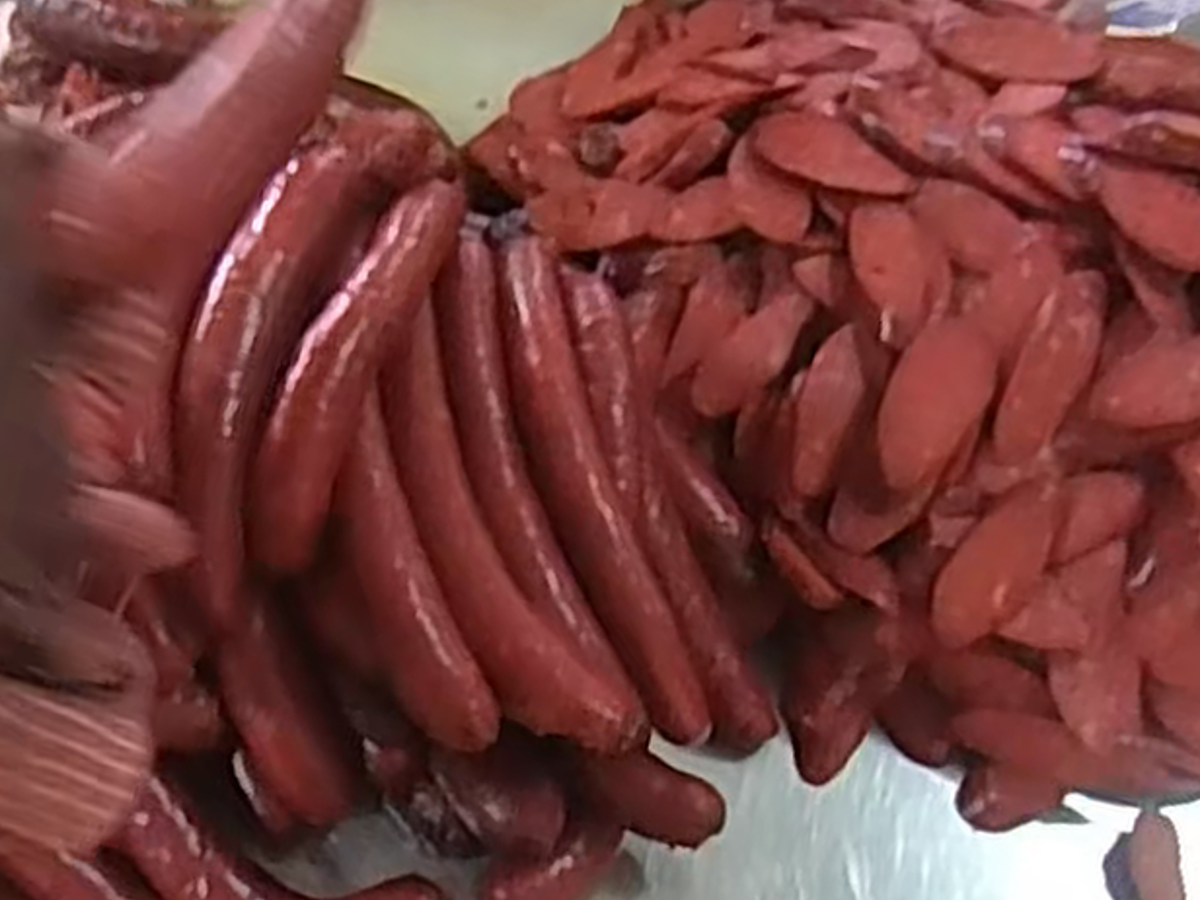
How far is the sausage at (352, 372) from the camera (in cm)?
68.1
